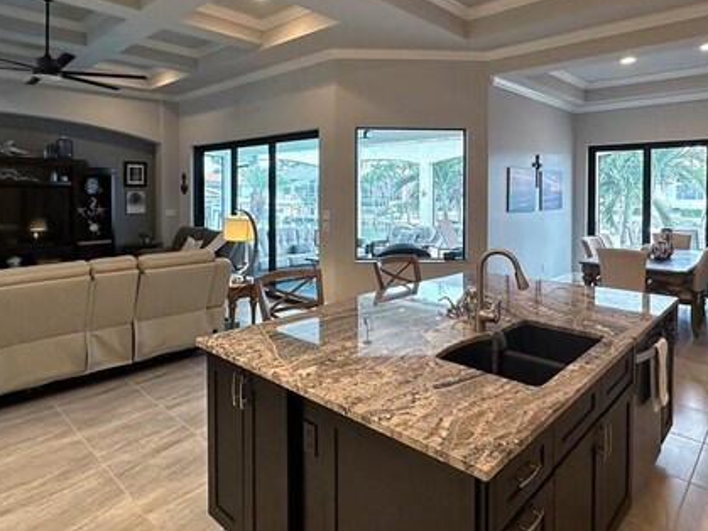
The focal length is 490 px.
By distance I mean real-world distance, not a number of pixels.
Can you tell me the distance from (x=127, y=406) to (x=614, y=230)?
7347 mm

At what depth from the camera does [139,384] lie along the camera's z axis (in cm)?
408

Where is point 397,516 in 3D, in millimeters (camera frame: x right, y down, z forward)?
(129, 698, 1397)

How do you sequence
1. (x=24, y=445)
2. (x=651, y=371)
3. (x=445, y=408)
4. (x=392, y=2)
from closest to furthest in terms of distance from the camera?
(x=445, y=408)
(x=651, y=371)
(x=24, y=445)
(x=392, y=2)

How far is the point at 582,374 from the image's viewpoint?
5.29ft

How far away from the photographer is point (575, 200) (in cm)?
807

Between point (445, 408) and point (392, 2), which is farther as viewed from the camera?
point (392, 2)

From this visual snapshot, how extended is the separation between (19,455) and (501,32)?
4926 millimetres

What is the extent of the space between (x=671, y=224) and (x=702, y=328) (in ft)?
8.43

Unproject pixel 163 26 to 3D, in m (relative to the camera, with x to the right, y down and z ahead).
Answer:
(-1.86, -2.37, 4.96)

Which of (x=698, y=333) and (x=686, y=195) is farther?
(x=686, y=195)

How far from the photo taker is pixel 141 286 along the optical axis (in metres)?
4.05

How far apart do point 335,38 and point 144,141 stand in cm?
493

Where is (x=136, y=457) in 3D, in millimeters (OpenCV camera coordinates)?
(-1233, 1094, 2993)

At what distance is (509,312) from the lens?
248 centimetres

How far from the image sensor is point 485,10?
4540 mm

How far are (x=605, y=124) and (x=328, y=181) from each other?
16.5 ft

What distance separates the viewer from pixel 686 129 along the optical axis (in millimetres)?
6840

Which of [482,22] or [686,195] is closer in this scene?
[482,22]

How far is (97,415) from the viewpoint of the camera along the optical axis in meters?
3.56

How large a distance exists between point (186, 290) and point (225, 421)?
2.47 metres

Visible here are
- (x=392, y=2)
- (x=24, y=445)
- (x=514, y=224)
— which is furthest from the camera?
(x=514, y=224)

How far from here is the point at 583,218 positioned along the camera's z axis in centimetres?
805
